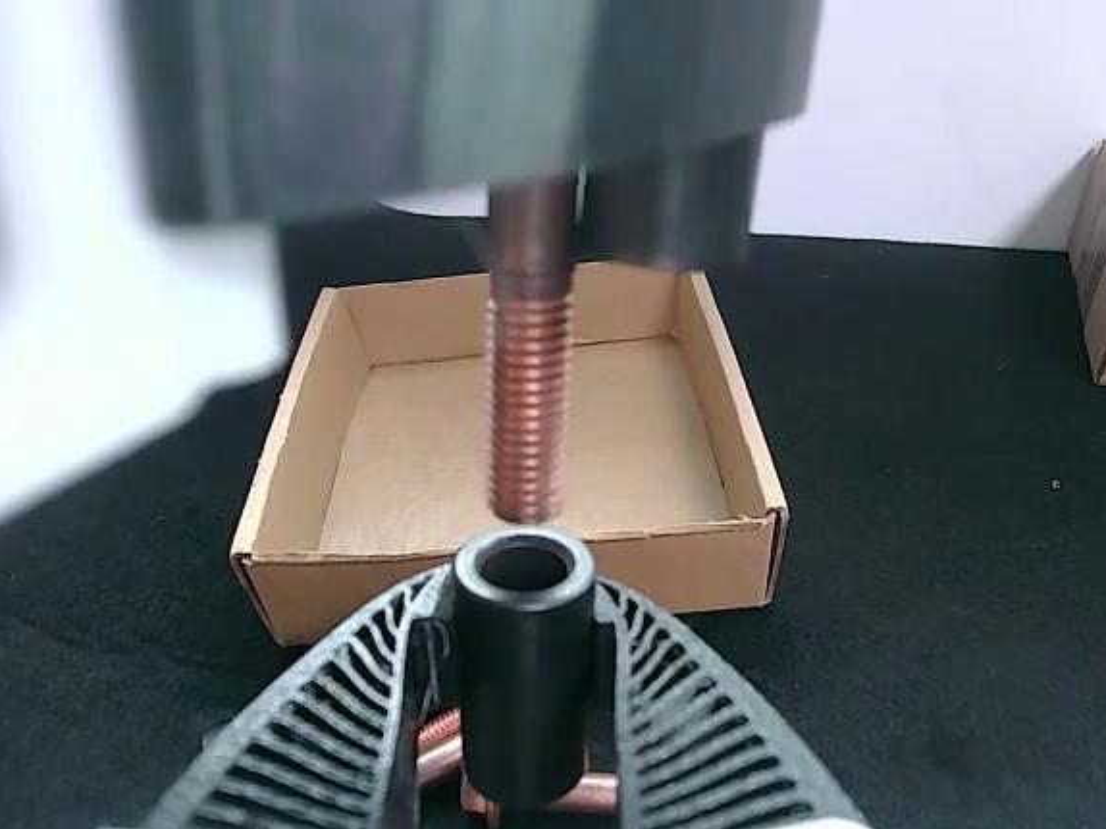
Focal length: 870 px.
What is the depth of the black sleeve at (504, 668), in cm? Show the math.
Actual size ≈ 2.0 cm
Endpoints: (455, 668), (594, 668)
Apparent size = 594 − 455 = 139 px
Distance = focal length × actual size / apparent size = 870 × 2.0 / 139 = 12.5 cm
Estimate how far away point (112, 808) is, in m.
0.25
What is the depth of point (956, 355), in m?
0.35
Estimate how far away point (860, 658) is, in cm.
25.1
